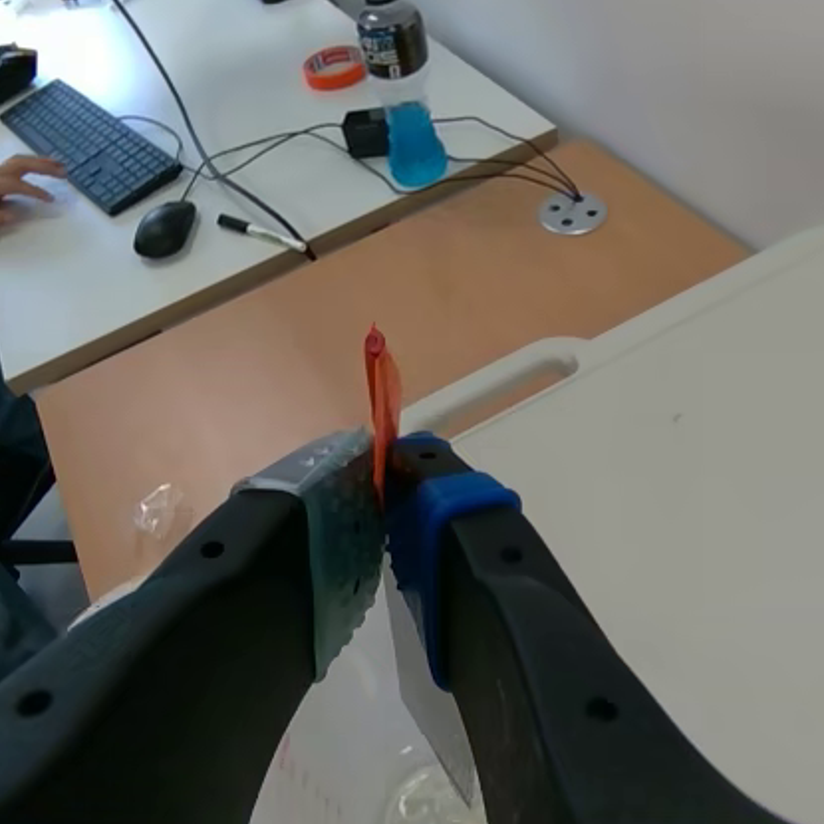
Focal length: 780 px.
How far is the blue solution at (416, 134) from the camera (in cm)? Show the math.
Actual span ≈ 9.3 cm
Opposite edges: (415, 101), (419, 187)
Apparent span = √((419 - 415)² + (187 - 101)²) = 86 px
Depth = focal length × actual span / apparent span = 780 × 9.3 / 86 = 84.3 cm
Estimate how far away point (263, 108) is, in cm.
107.6
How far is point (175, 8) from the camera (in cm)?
133.9
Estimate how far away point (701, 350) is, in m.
0.424
